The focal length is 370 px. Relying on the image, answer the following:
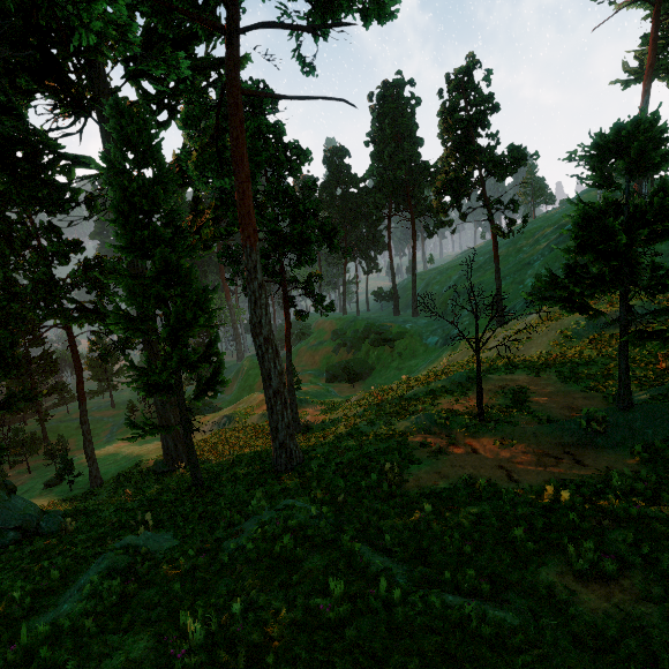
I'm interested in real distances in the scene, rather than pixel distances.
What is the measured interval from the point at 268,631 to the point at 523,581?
4.59 m

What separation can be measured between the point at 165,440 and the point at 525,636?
91.5 feet

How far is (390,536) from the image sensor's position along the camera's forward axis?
8589 mm

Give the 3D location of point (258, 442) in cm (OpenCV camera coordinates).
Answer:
(-578, 816, 2788)

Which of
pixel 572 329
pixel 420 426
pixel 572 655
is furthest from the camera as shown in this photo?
pixel 572 329

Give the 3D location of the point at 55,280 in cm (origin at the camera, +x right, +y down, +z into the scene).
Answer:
(-2137, -412, 2740)

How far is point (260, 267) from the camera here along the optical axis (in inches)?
571

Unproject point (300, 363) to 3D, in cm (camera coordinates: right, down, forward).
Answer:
(-601, 504, 6377)

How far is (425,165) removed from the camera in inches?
2080

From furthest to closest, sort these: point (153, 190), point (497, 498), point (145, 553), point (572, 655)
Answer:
1. point (153, 190)
2. point (497, 498)
3. point (145, 553)
4. point (572, 655)

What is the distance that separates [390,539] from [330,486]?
401 cm

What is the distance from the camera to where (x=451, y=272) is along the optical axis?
2818 inches

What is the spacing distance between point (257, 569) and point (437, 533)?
4.07 meters

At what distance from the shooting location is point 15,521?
14.2 meters

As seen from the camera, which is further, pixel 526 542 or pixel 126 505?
pixel 126 505

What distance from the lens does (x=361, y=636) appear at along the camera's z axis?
5079mm

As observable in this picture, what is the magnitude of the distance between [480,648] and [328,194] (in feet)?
215

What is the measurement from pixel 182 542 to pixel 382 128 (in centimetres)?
5952

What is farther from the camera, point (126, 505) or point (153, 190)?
point (126, 505)

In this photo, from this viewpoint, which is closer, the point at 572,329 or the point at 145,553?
the point at 145,553

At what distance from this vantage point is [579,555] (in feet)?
23.4

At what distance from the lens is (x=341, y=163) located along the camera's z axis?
209 ft

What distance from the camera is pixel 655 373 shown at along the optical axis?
51.5 ft
